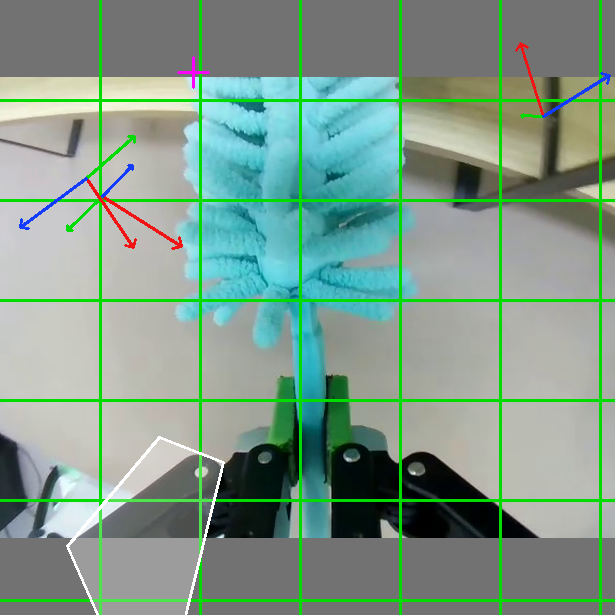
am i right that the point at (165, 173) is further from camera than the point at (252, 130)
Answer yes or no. Yes
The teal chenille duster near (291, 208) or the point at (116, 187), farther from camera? point at (116, 187)
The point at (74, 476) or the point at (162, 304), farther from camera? point at (74, 476)
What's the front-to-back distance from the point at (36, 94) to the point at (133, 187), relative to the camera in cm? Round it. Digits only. 17
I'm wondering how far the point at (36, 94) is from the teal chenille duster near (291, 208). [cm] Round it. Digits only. 22
